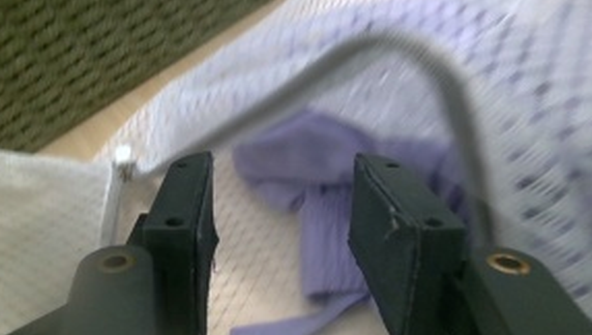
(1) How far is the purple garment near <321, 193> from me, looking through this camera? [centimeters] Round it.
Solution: 21 cm
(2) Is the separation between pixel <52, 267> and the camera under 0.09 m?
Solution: No
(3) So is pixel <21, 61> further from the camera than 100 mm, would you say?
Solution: Yes
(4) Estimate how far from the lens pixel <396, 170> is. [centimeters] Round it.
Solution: 10 cm
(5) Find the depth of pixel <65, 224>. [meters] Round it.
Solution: 0.24 m
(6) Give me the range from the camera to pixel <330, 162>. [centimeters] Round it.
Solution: 20 cm
